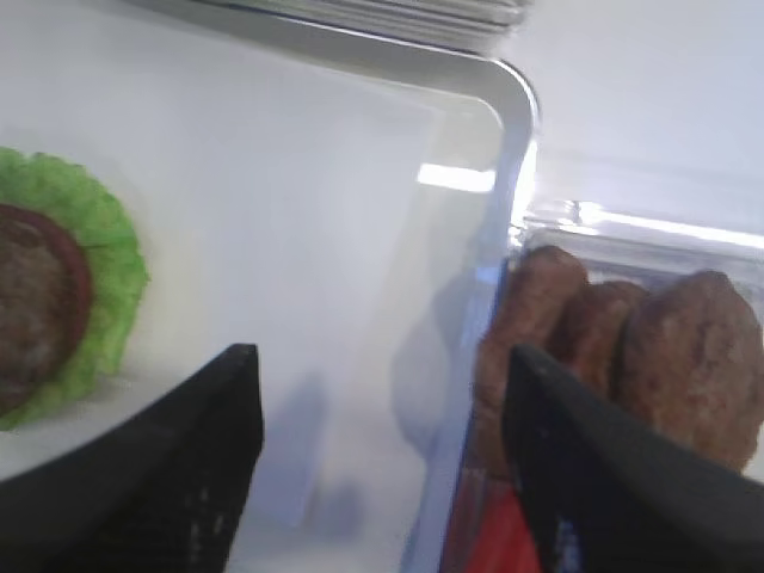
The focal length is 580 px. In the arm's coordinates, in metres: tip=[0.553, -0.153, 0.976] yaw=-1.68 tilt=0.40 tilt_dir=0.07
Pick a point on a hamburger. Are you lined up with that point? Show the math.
Hamburger: pixel (55, 299)
Going straight down, the gripper lands at: (405, 330)
Gap right in the image ≈ -0.136 m
Gap up in the image ≈ 0.014 m
Image right, in the arm's axes = (cos(yaw), sin(yaw)) = (cos(-1.68), sin(-1.68)) = (-0.109, -0.994)
Image up, in the arm's axes = (-sin(yaw), cos(yaw)) = (0.994, -0.109)
Move = gap right × image right + gap up × image up = -0.136 × (-0.109, -0.994) + 0.014 × (0.994, -0.109) = (0.029, 0.134) m
New position = tip + move = (0.553, -0.153) + (0.029, 0.134) = (0.582, -0.019) m
Distance to move = √(0.029² + 0.134²) = 0.137 m
Lined up (within 0.02 m)? 0.137 ≥ 0.02, so no
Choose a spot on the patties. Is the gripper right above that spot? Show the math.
Patties: pixel (633, 353)
Going straight down, the gripper lands at: (405, 330)
Gap right in the image ≈ 0.083 m
Gap up in the image ≈ -0.003 m
Image right, in the arm's axes = (cos(yaw), sin(yaw)) = (cos(-1.68), sin(-1.68)) = (-0.109, -0.994)
Image up, in the arm's axes = (-sin(yaw), cos(yaw)) = (0.994, -0.109)
Move = gap right × image right + gap up × image up = 0.083 × (-0.109, -0.994) + (-0.003) × (0.994, -0.109) = (-0.012, -0.082) m
New position = tip + move = (0.553, -0.153) + (-0.012, -0.082) = (0.541, -0.235) m
Distance to move = √((-0.012)² + (-0.082)²) = 0.083 m
Lined up (within 0.02 m)? 0.083 ≥ 0.02, so no
